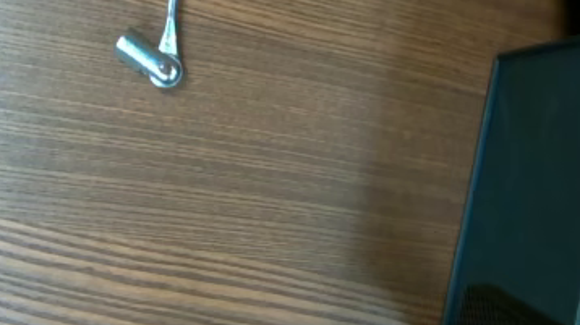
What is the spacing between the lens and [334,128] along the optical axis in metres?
0.295

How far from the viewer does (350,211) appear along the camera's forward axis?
301 millimetres

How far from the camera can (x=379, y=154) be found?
0.304 metres

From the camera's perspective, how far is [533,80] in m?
0.295

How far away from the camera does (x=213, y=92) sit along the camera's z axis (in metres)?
0.272

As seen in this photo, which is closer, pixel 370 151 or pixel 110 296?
pixel 110 296

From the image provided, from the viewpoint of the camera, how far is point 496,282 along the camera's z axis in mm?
289

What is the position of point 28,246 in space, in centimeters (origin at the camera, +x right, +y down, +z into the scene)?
(-12.9, 4.2, 24.8)

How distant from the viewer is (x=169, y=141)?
266mm

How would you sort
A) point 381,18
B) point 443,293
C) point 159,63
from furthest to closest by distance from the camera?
point 443,293, point 381,18, point 159,63

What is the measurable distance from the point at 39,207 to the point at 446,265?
0.227m

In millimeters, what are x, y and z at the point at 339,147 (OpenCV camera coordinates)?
(26, -8, 296)

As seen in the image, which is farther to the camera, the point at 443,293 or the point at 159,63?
the point at 443,293

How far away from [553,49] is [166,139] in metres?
0.204

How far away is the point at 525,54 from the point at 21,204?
278 mm

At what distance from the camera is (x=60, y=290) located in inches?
10.03

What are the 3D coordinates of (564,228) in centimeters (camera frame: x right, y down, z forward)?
(12.2, 2.9, 25.8)

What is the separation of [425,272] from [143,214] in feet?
0.536

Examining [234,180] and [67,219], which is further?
[234,180]

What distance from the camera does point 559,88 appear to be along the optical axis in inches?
10.93

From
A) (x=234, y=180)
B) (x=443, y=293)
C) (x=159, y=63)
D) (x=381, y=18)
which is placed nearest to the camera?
(x=159, y=63)

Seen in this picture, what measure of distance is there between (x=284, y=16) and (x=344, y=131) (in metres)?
0.071

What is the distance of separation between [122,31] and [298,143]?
4.34 inches
